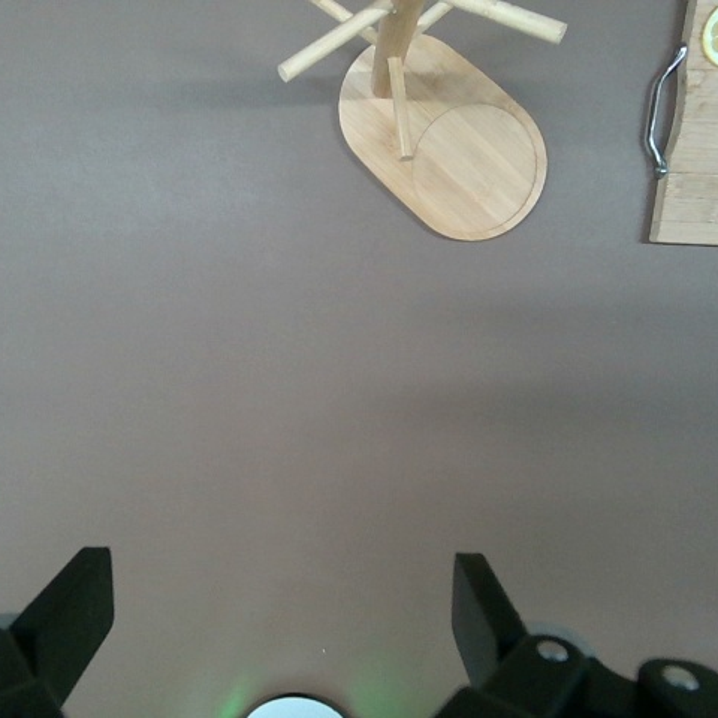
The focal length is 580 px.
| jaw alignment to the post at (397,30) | 5.9 cm right; 25.7 cm up |
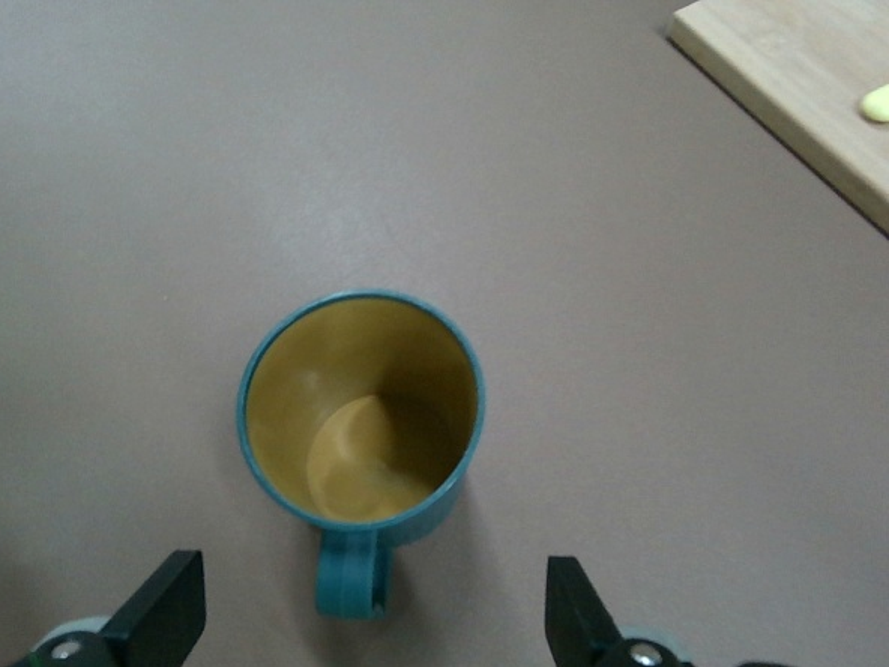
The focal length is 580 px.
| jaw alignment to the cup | 1.6 cm left; 2.8 cm up |
